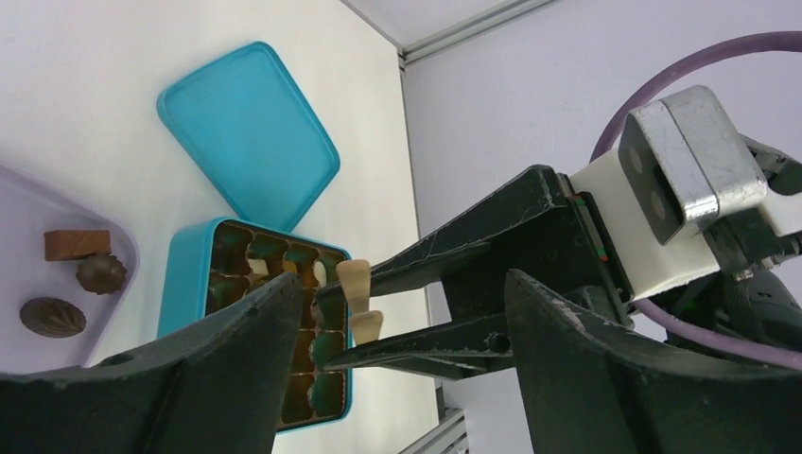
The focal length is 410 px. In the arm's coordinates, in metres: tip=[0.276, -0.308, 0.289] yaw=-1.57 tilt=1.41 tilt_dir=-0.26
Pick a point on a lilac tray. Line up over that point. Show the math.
Lilac tray: at (37, 210)
Going straight down, the gripper lands at: (77, 334)
Offset right in the picture ≈ -0.041 m
Offset up in the picture ≈ 0.080 m
Picture right, in the arm's axes = (cos(yaw), sin(yaw)) = (cos(-1.57), sin(-1.57)) = (0.001, -1.000)
Picture up, in the arm's axes = (-sin(yaw), cos(yaw)) = (1.000, 0.001)
Move = offset right × picture right + offset up × picture up = -0.041 × (0.001, -1.000) + 0.080 × (1.000, 0.001) = (0.080, 0.041) m
Goal = tip + move = (0.276, -0.308) + (0.080, 0.041) = (0.356, -0.267) m
Distance to move = √(0.080² + 0.041²) = 0.090 m
Lined up to begin with (within 0.02 m)? 0.090 ≥ 0.02, so no
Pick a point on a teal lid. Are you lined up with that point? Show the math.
Teal lid: at (237, 115)
Going straight down, the gripper lands at: (77, 334)
Offset right in the picture ≈ 0.088 m
Offset up in the picture ≈ 0.240 m
Picture right, in the arm's axes = (cos(yaw), sin(yaw)) = (cos(-1.57), sin(-1.57)) = (0.001, -1.000)
Picture up, in the arm's axes = (-sin(yaw), cos(yaw)) = (1.000, 0.001)
Move = offset right × picture right + offset up × picture up = 0.088 × (0.001, -1.000) + 0.240 × (1.000, 0.001) = (0.240, -0.088) m
Goal = tip + move = (0.276, -0.308) + (0.240, -0.088) = (0.516, -0.396) m
Distance to move = √(0.240² + (-0.088)²) = 0.256 m
Lined up (within 0.02 m)? 0.256 ≥ 0.02, so no
